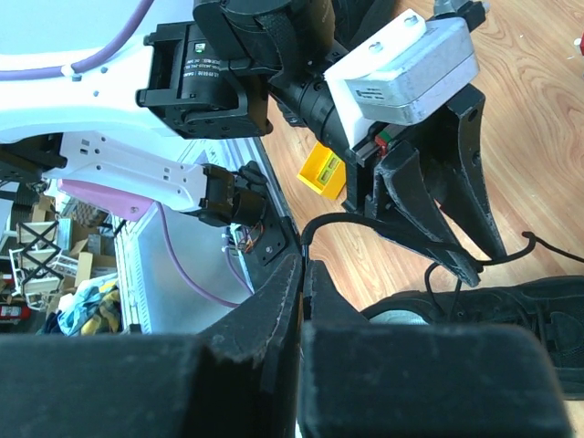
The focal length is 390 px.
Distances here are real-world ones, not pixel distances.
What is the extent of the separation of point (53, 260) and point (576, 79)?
336.0 cm

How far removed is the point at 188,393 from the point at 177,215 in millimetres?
918

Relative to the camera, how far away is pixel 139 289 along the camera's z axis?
989 millimetres

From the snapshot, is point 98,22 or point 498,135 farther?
point 98,22

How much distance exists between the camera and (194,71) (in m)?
0.264

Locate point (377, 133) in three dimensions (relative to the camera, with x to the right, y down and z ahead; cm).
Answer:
(4.6, -4.6, 20.6)

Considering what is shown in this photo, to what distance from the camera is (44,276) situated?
3027mm

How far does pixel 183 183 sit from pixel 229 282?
248mm

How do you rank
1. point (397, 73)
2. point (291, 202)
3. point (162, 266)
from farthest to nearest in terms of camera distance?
1. point (162, 266)
2. point (291, 202)
3. point (397, 73)

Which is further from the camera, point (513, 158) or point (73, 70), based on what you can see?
point (513, 158)

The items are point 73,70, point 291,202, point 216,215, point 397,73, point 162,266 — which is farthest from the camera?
point 162,266

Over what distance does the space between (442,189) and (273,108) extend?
0.540 metres

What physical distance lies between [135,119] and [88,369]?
0.291 m

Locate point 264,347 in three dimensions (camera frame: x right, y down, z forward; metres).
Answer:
(-0.005, 0.022, 0.068)

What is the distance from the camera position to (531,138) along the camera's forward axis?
15.75 inches

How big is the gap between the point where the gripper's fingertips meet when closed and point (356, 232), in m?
0.405

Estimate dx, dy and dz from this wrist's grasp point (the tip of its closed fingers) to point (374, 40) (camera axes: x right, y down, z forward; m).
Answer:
(0.030, -0.093, 0.015)

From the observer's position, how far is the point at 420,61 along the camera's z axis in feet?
0.475

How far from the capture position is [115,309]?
122.6cm

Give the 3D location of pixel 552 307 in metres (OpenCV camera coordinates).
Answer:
(0.211, 0.071, 0.301)

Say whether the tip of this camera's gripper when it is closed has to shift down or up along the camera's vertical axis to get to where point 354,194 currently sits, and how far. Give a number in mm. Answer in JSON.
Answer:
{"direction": "up", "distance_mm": 33}

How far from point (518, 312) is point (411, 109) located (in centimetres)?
23.8

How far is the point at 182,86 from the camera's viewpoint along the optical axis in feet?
0.881

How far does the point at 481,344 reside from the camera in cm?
3.3

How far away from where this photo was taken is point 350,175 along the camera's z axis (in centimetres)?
23.4

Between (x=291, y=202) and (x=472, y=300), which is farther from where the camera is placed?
(x=291, y=202)

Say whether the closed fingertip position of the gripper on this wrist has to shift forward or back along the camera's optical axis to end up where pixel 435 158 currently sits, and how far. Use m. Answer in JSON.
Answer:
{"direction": "forward", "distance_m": 0.085}
